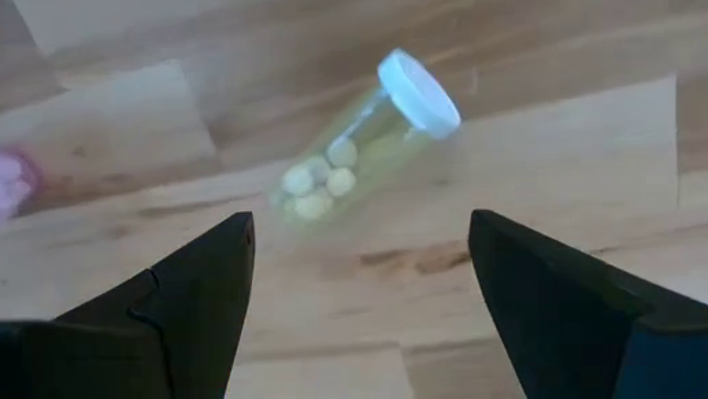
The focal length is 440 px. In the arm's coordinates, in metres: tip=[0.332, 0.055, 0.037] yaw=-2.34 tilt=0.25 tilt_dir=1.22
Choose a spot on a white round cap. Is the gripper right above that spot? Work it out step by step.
White round cap: pixel (419, 96)
Spot straight below the gripper: (388, 151)
Error right in the picture ≈ 0.008 m
Error up in the picture ≈ 0.027 m
Picture right, in the arm's axes = (cos(yaw), sin(yaw)) = (cos(-2.34), sin(-2.34)) = (-0.696, -0.718)
Picture up, in the arm's axes = (-sin(yaw), cos(yaw)) = (0.718, -0.696)
Move = error right × picture right + error up × picture up = 0.008 × (-0.696, -0.718) + 0.027 × (0.718, -0.696) = (0.014, -0.025) m
Target = tip + move = (0.332, 0.055) + (0.014, -0.025) = (0.346, 0.030) m
Length of the move = √(0.014² + (-0.025)²) = 0.029 m
Lined up (within 0.02 m)? 0.029 ≥ 0.02, so no
